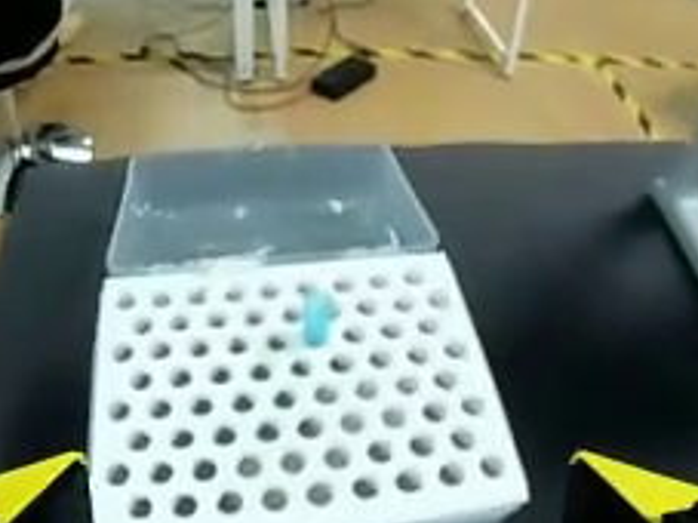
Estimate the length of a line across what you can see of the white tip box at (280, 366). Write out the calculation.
Physical span ≈ 13.1 cm
Edges: (90, 384), (479, 349)
Span in pixels = √((479 - 90)² + (384 - 349)²) = 391 px
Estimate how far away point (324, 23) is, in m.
2.158
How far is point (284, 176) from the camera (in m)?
0.337
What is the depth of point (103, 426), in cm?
18.7
